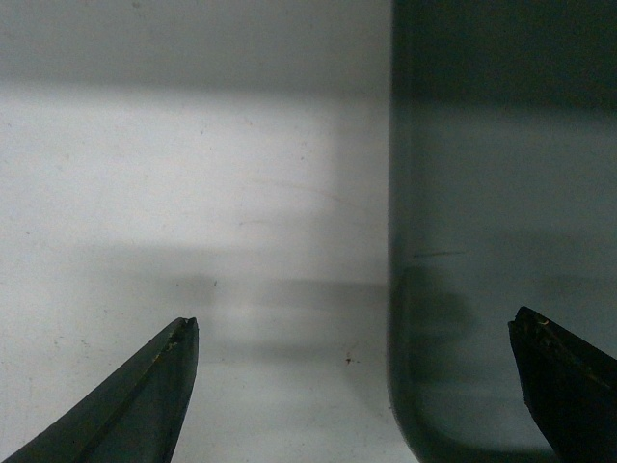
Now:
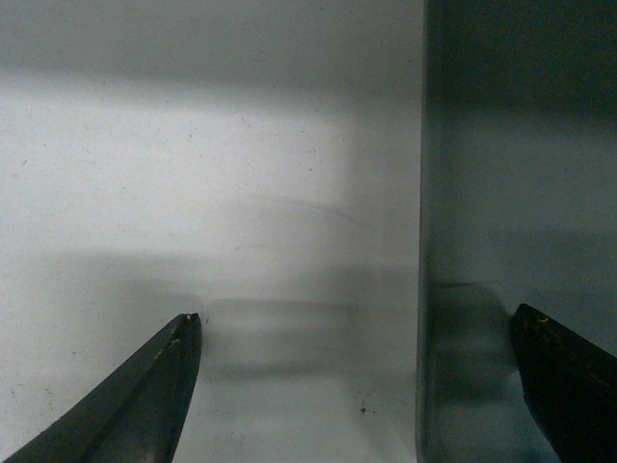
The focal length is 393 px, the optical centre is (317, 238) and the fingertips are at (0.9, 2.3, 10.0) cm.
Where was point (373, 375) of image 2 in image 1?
[357, 329]
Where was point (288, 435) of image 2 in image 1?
[283, 386]
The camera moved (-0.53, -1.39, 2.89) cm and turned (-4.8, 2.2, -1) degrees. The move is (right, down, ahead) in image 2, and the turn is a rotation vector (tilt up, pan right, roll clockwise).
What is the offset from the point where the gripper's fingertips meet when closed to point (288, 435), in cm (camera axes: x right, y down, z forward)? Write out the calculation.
In image 1: (283, 386)
Lens distortion: small
Corrected for the turn = (283, 386) rotated by (4.8, -2.2, 1) degrees = (267, 349)
Disparity in y = 349 - 435 = -86 px
Pixels from centre = 349 - 238 = 111 px
Depth = (focal length · move down - pixels from centre · move ahead) / disparity = (393 · (-1.39) - 111 · 2.89) / (-86) = (-546.27 - 320.79) / (-86) = -867.06 / (-86) = 10.1 cm
Right of the camera = (x - centre x) · depth / focal length = (288 - 317) · 10.1 / 393 = -0.7 cm
Down from the camera = (y - centre y) · depth / focal length = (435 - 238) · 10.1 / 393 = 5.1 cm
From the fingertips = (right, down, depth) - fingertips = (-0.7, 5.1, 10.1) - (0.9, 2.3, 10.0) = (-1.6, 2.8, 0.1) cm
Is that point where the fingertips would close? no
